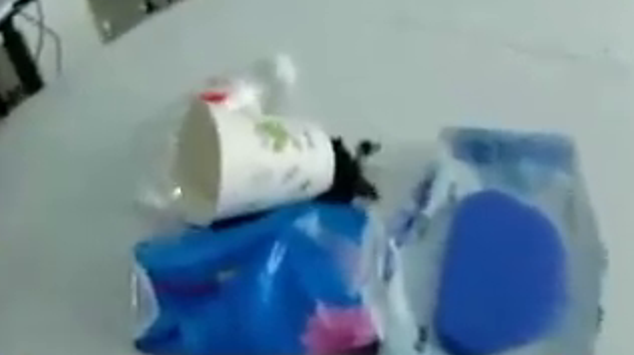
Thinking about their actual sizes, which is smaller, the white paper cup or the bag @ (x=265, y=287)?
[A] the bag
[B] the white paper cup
[B] the white paper cup
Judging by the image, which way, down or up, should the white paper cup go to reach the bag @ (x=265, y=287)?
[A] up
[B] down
[B] down
